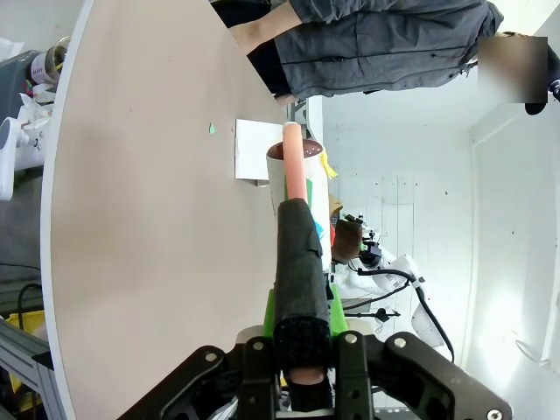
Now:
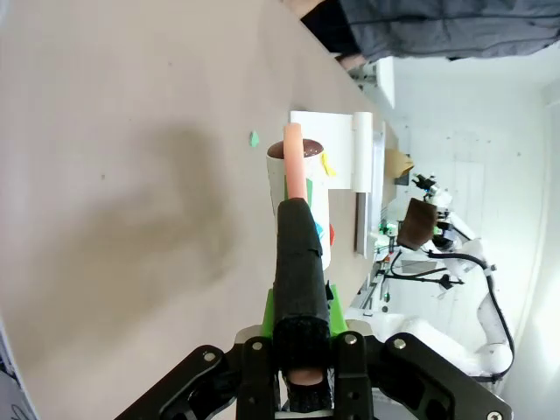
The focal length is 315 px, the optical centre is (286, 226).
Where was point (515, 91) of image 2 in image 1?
[441, 134]
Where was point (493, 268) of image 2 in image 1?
[422, 279]
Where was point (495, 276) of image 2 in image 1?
[424, 286]
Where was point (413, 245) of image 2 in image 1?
[342, 259]
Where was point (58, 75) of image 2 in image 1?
[117, 46]
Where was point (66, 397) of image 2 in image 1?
[78, 254]
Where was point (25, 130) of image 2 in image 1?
[98, 68]
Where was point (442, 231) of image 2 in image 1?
[368, 247]
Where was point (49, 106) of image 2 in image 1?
[111, 61]
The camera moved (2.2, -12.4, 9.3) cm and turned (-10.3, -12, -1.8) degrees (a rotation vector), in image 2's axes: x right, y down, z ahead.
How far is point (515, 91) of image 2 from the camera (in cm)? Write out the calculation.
Same point in image 1: (441, 134)
Lens distortion: too large to triangulate
Estimated depth: about 322.5 cm
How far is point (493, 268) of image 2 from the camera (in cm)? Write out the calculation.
Same point in image 1: (422, 279)
Lens distortion: too large to triangulate
Estimated depth: about 101.9 cm
